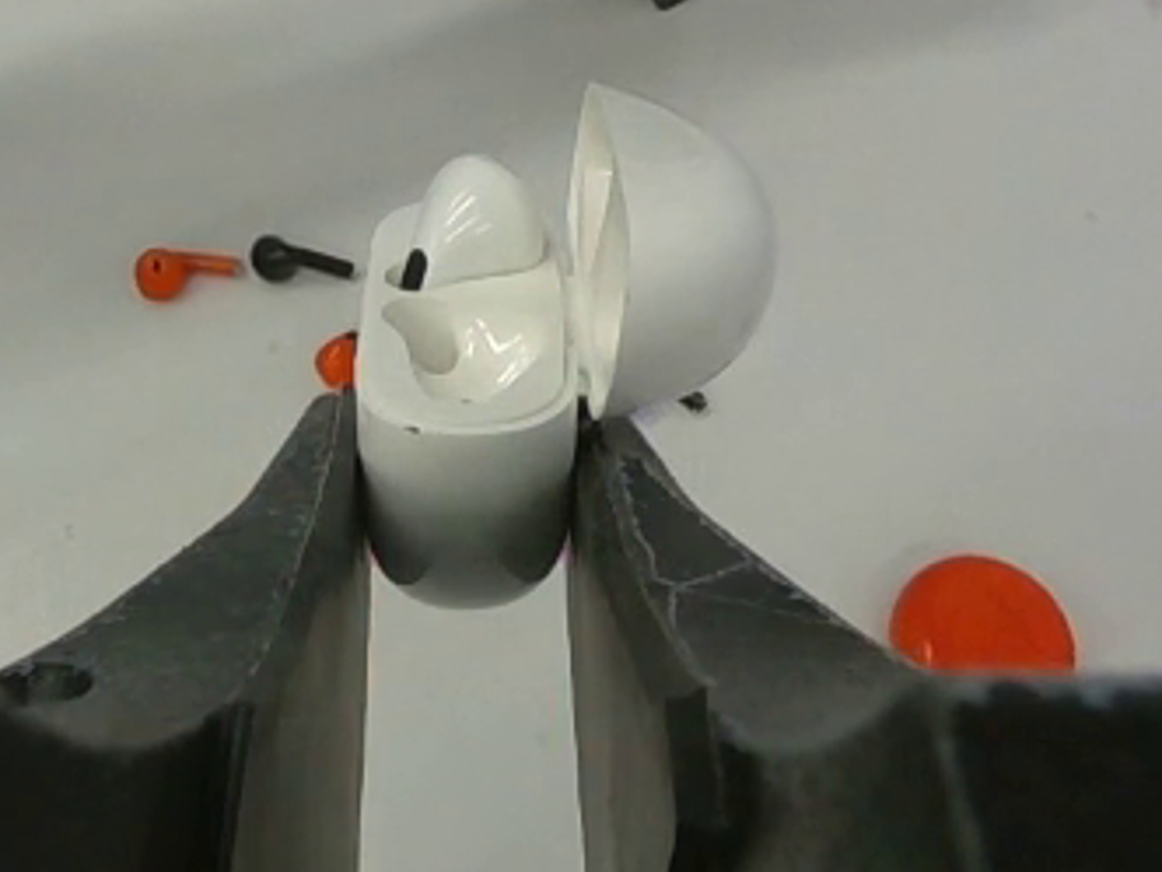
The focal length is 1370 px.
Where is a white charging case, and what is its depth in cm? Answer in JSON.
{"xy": [519, 334], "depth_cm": 13.0}
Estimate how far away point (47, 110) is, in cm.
46.7
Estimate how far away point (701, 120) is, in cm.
49.2
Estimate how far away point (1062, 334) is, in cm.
44.9
